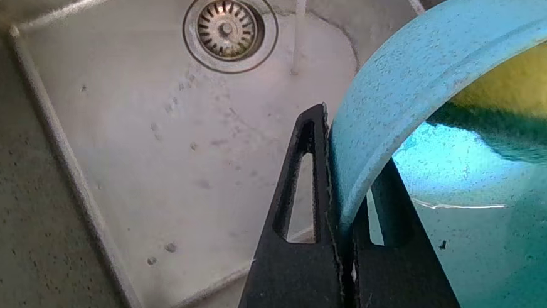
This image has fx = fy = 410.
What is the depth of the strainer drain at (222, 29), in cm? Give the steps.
Actual span ≈ 11.7 cm
Endpoints: (183, 29), (276, 29)
Apparent span = 276 - 183 = 93 px
Distance from the camera = focal length × actual span / apparent span = 410 × 11.7 / 93 = 51.6 cm
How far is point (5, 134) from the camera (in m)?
0.38
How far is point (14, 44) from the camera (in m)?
0.48
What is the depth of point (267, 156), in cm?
48.2
